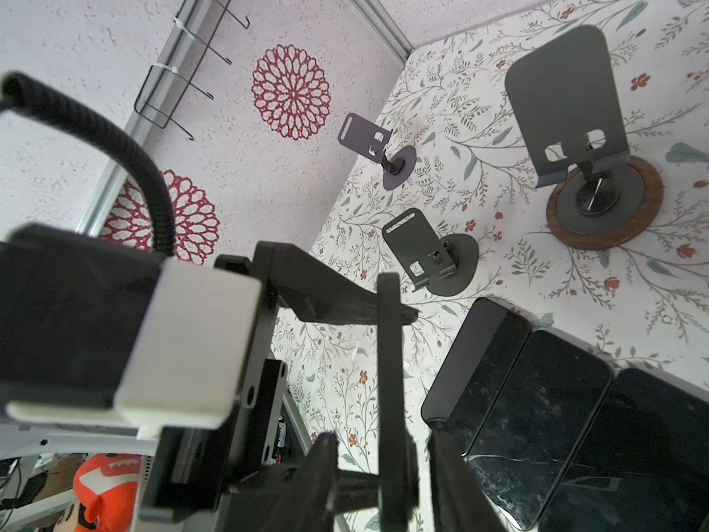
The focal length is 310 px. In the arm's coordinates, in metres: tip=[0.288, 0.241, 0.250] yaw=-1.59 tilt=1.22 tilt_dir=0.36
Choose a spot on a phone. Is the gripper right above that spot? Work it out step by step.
Phone: at (395, 368)
Where the gripper would land: (380, 449)
Error right in the image ≈ 0.012 m
Error up in the image ≈ 0.019 m
Image right, in the arm's axes = (cos(yaw), sin(yaw)) = (cos(-1.59), sin(-1.59)) = (-0.019, -1.000)
Image up, in the arm's axes = (-sin(yaw), cos(yaw)) = (1.000, -0.019)
Move = error right × image right + error up × image up = 0.012 × (-0.019, -1.000) + 0.019 × (1.000, -0.019) = (0.019, -0.012) m
New position = tip + move = (0.288, 0.241) + (0.019, -0.012) = (0.307, 0.229) m
Length of the move = √(0.019² + (-0.012)²) = 0.022 m
Lined up (within 0.02 m)? 0.022 ≥ 0.02, so no
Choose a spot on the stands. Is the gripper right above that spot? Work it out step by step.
Stands: at (569, 106)
Where the gripper would land: (380, 449)
Error right in the image ≈ 0.085 m
Error up in the image ≈ 0.220 m
Image right, in the arm's axes = (cos(yaw), sin(yaw)) = (cos(-1.59), sin(-1.59)) = (-0.019, -1.000)
Image up, in the arm's axes = (-sin(yaw), cos(yaw)) = (1.000, -0.019)
Move = error right × image right + error up × image up = 0.085 × (-0.019, -1.000) + 0.220 × (1.000, -0.019) = (0.218, -0.089) m
New position = tip + move = (0.288, 0.241) + (0.218, -0.089) = (0.506, 0.152) m
Length of the move = √(0.218² + (-0.089)²) = 0.235 m
Lined up (within 0.02 m)? 0.235 ≥ 0.02, so no
